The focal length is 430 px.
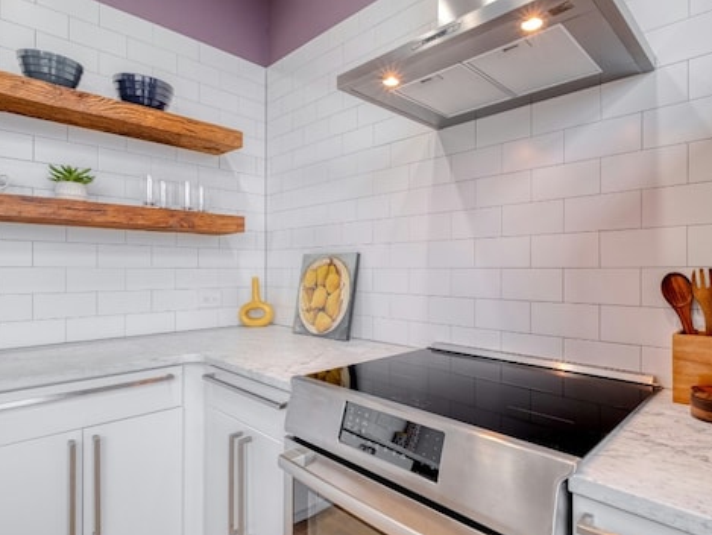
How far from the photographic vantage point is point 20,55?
5.84 feet

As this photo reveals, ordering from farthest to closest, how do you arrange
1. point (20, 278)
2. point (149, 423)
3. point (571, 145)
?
point (20, 278) > point (149, 423) > point (571, 145)

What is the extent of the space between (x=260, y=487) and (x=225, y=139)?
1587mm

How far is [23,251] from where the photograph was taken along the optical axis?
192 cm

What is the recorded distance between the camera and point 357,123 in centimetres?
199

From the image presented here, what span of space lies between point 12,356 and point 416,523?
167 cm

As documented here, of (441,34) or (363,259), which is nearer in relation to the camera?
(441,34)

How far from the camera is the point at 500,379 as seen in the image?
45.5 inches

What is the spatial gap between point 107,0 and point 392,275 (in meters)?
1.84

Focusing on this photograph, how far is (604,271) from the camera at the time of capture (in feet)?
3.81

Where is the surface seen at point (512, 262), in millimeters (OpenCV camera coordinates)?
(534, -18, 1387)

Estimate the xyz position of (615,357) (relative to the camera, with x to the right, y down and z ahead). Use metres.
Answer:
(0.75, 0.26, 1.13)

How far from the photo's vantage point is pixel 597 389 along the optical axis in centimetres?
103

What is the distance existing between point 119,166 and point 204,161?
1.32ft

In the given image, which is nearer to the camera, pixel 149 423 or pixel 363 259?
pixel 149 423

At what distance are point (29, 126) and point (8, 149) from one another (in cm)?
12

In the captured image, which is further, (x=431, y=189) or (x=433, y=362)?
(x=431, y=189)

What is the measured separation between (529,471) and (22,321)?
205cm

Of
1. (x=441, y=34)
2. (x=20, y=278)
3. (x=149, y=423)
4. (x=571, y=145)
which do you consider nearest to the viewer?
(x=441, y=34)

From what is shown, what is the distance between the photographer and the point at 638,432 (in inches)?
30.5

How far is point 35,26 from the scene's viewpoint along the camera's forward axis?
1.97 meters

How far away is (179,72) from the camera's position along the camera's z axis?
2357 mm

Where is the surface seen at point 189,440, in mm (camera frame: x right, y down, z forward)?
(-614, 650, 1683)
